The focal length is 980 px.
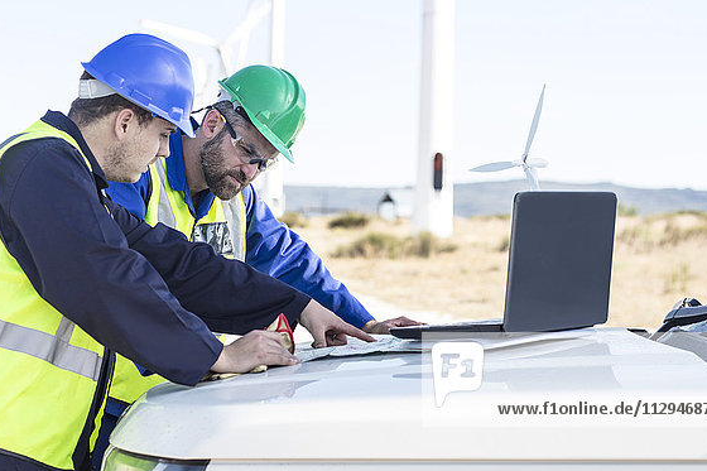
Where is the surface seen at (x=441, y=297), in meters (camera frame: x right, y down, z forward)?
(1.63, 1.15, 18.31)

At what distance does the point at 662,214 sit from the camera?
1262 inches

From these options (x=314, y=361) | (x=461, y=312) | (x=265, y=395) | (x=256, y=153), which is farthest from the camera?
(x=461, y=312)

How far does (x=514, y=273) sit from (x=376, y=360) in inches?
13.7

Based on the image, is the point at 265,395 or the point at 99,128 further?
the point at 99,128

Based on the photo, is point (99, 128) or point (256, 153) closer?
point (99, 128)

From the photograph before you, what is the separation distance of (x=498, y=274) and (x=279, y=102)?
19091 mm

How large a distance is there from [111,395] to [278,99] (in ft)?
3.83

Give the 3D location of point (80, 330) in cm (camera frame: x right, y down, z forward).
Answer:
(-62, 21, 221)

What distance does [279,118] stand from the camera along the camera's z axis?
11.2ft

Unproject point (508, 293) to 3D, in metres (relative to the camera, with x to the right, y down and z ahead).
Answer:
(0.32, 0.12, 2.06)

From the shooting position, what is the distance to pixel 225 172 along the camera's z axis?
3316 mm

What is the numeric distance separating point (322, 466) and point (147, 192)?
1.55 m

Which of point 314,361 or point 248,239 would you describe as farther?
point 248,239

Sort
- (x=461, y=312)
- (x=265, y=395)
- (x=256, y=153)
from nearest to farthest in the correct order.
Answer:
1. (x=265, y=395)
2. (x=256, y=153)
3. (x=461, y=312)

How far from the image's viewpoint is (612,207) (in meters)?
2.14

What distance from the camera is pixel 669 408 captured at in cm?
176

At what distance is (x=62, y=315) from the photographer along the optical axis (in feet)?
7.10

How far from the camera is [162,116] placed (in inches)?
96.3

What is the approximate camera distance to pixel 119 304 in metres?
2.05

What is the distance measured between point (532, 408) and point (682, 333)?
85cm

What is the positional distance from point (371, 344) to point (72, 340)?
29.1 inches

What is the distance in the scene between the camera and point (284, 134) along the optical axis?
344cm
